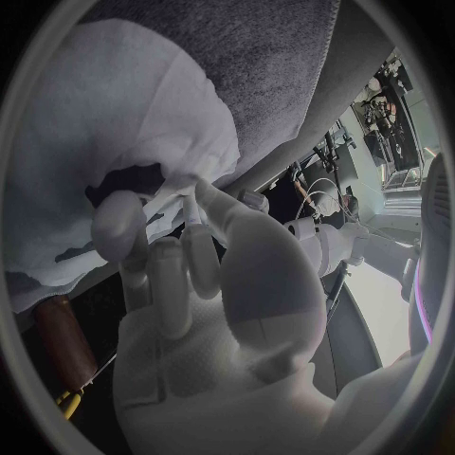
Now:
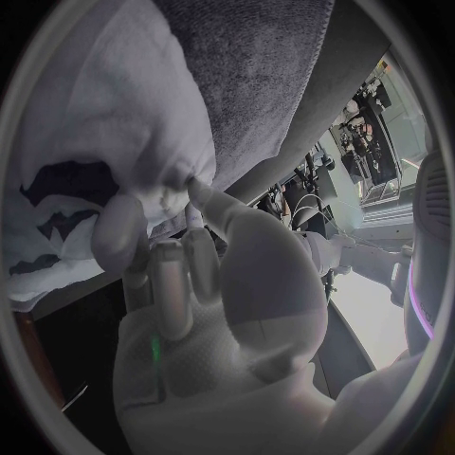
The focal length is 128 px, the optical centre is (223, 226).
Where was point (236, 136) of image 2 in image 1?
[257, 130]
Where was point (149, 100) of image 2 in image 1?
[193, 121]
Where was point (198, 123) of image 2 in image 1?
[226, 128]
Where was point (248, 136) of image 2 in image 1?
[266, 129]
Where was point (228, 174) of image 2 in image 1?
[252, 157]
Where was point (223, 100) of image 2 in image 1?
[244, 110]
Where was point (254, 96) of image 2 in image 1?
[270, 101]
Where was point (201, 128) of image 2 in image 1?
[228, 131]
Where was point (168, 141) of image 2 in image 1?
[204, 143]
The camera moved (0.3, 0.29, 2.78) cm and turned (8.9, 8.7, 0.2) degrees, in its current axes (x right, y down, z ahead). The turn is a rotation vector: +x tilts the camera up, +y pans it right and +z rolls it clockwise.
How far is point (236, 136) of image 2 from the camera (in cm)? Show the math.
In image 1: (257, 130)
Lens distortion: too large to triangulate
Estimated depth ≈ 9.7 cm
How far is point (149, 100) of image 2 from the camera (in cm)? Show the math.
In image 1: (193, 121)
Lens distortion: too large to triangulate
Estimated depth ≈ 3.6 cm
